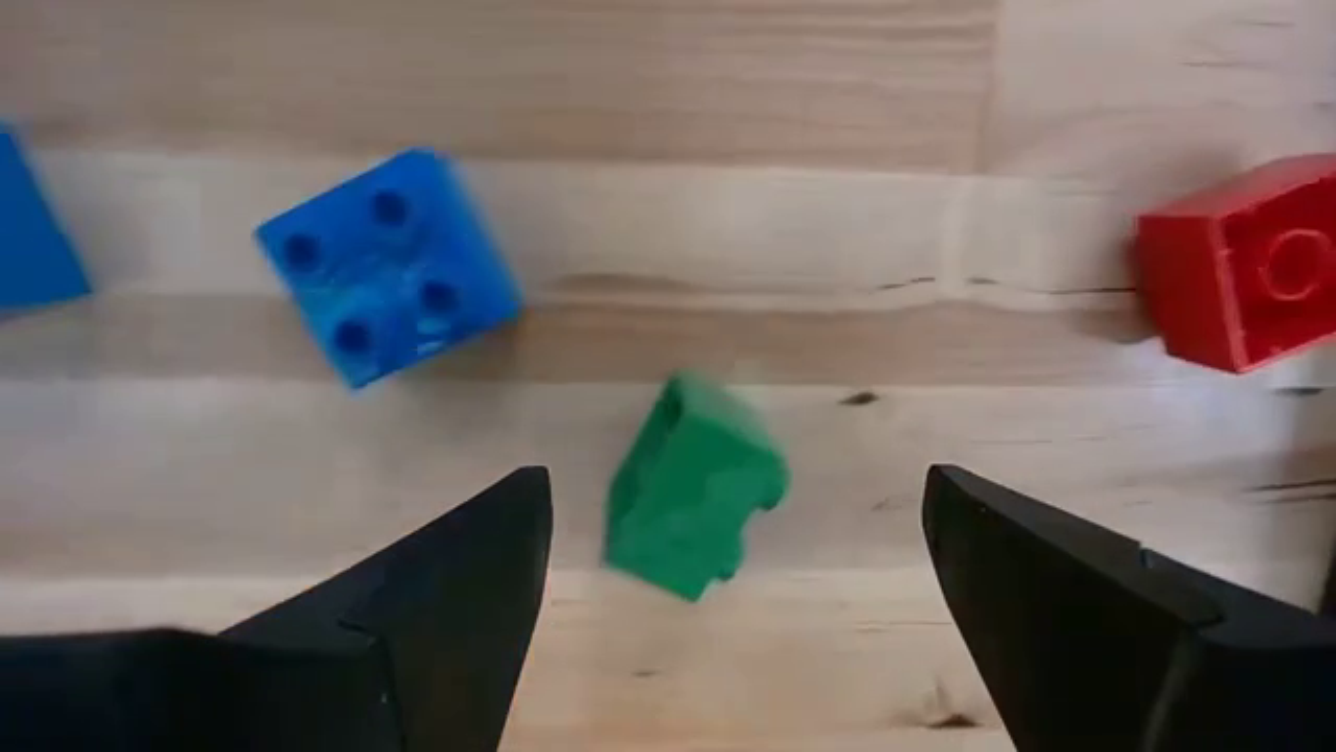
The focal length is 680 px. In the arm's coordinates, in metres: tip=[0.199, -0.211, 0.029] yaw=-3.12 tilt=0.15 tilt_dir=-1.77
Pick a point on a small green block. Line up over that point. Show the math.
Small green block: at (694, 485)
Going straight down, the gripper lands at: (740, 476)
Offset right in the picture ~ -0.008 m
Offset up in the picture ~ -0.002 m
Picture right, in the arm's axes = (cos(yaw), sin(yaw)) = (cos(-3.12), sin(-3.12)) = (-1.000, -0.022)
Picture up, in the arm's axes = (-sin(yaw), cos(yaw)) = (0.022, -1.000)
Move = offset right * picture right + offset up * picture up = -0.008 * (-1.000, -0.022) + (-0.002) * (0.022, -1.000) = (0.008, 0.002) m
New position = tip + move = (0.199, -0.211) + (0.008, 0.002) = (0.207, -0.209) m
Distance to move = sqrt(0.008**2 + 0.002**2) = 0.008 m
Lined up before the move (within 0.02 m)? 0.008 < 0.02, so yes
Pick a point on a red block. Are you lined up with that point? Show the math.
Red block: at (1243, 260)
Going straight down, the gripper lands at: (740, 476)
Offset right in the picture ~ 0.098 m
Offset up in the picture ~ 0.037 m
Picture right, in the arm's axes = (cos(yaw), sin(yaw)) = (cos(-3.12), sin(-3.12)) = (-1.000, -0.022)
Picture up, in the arm's axes = (-sin(yaw), cos(yaw)) = (0.022, -1.000)
Move = offset right * picture right + offset up * picture up = 0.098 * (-1.000, -0.022) + 0.037 * (0.022, -1.000) = (-0.097, -0.039) m
New position = tip + move = (0.199, -0.211) + (-0.097, -0.039) = (0.102, -0.250) m
Distance to move = sqrt((-0.097)**2 + (-0.039)**2) = 0.105 m
Lined up (within 0.02 m)? 0.105 >= 0.02, so no
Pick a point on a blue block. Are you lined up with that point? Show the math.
Blue block: at (391, 266)
Going straight down, the gripper lands at: (740, 476)
Offset right in the picture ~ -0.059 m
Offset up in the picture ~ 0.035 m
Picture right, in the arm's axes = (cos(yaw), sin(yaw)) = (cos(-3.12), sin(-3.12)) = (-1.000, -0.022)
Picture up, in the arm's axes = (-sin(yaw), cos(yaw)) = (0.022, -1.000)
Move = offset right * picture right + offset up * picture up = -0.059 * (-1.000, -0.022) + 0.035 * (0.022, -1.000) = (0.060, -0.034) m
New position = tip + move = (0.199, -0.211) + (0.060, -0.034) = (0.259, -0.245) m
Distance to move = sqrt(0.060**2 + (-0.034)**2) = 0.069 m
Lined up (within 0.02 m)? 0.069 >= 0.02, so no
